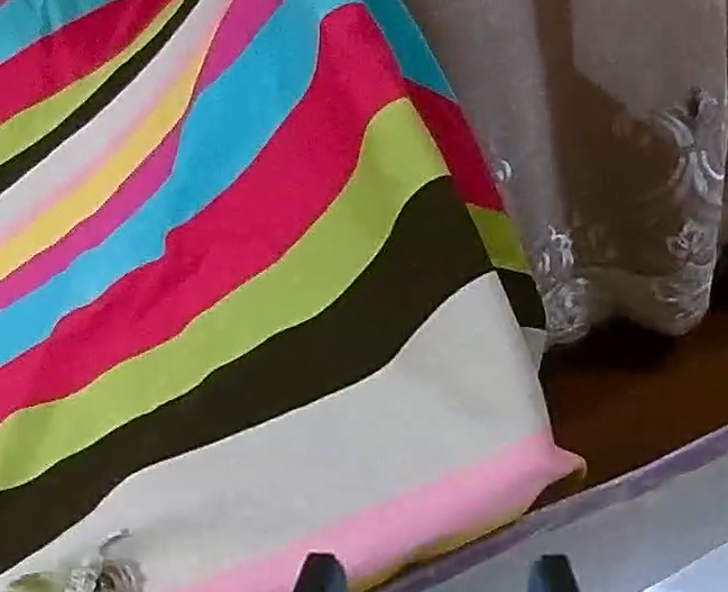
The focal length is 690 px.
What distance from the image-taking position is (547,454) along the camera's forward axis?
23.3 centimetres

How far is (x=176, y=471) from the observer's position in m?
0.26

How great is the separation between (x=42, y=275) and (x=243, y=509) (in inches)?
10.57

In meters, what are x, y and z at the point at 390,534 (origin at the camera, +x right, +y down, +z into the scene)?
(0.008, 0.081, 0.227)

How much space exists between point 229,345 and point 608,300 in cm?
68.2

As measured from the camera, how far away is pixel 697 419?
34.69 inches

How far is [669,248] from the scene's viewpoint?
0.80 m

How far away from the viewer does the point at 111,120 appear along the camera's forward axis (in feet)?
1.68

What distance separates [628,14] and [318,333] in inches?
20.60

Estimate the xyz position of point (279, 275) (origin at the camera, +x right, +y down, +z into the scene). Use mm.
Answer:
(-40, -10, 326)

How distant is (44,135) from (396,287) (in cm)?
43.5

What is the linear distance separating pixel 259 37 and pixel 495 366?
0.793 ft

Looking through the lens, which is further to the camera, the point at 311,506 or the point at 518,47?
the point at 518,47

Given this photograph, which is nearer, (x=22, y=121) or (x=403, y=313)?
(x=403, y=313)

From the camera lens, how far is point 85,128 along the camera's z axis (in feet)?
1.74

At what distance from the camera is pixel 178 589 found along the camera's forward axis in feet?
0.75

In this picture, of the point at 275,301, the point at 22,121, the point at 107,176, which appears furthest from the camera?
the point at 22,121

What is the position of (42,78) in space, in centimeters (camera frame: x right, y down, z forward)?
(-30.3, -21.2, 58.0)

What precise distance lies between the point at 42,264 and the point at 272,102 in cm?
20.2

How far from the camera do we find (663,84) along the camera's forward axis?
26.33 inches

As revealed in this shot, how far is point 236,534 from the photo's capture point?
237 mm

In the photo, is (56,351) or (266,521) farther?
(56,351)

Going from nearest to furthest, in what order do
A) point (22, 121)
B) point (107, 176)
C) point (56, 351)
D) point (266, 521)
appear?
point (266, 521) < point (56, 351) < point (107, 176) < point (22, 121)
